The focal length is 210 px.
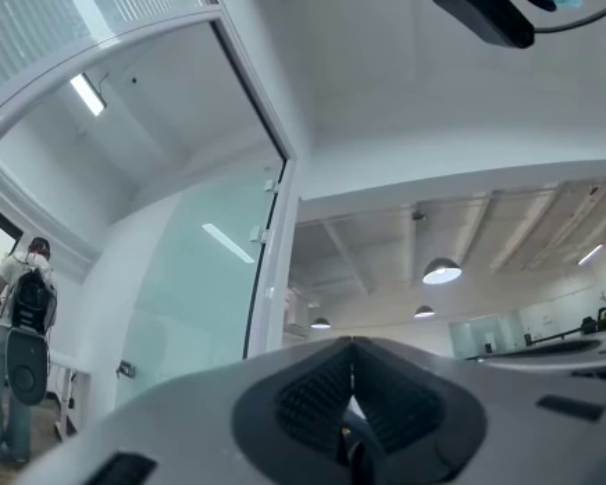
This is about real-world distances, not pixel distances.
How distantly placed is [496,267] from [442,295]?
184.9 cm

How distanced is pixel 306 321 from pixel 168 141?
12.492ft

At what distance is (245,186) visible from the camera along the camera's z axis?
128.3 cm

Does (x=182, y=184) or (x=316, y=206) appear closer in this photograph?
(x=316, y=206)

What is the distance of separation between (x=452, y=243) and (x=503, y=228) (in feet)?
4.36

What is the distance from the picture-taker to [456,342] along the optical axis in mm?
4536

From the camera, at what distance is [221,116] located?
2.12m

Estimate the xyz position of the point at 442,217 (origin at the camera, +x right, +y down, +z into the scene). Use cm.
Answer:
(271.0, -49.1, 348.2)

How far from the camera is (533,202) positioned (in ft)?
8.60

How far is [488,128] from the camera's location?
3.382 feet

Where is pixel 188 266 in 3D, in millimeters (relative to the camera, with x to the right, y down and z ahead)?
(-622, 127, 1120)

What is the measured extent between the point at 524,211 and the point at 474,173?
164.74 inches

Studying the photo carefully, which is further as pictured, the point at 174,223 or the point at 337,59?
the point at 337,59

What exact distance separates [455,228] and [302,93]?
158.68 inches

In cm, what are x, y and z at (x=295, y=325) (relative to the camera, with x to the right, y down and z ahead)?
(-18.1, 157.3, 389.4)

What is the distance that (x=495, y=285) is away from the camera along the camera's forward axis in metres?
4.52

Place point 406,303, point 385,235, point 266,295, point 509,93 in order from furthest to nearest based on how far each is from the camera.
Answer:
point 406,303 > point 385,235 > point 509,93 > point 266,295

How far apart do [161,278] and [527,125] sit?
273.4cm

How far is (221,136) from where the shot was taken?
2340 millimetres

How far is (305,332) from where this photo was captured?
6292 mm

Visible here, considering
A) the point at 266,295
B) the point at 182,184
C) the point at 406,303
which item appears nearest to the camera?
the point at 266,295

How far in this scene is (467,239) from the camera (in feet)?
12.44
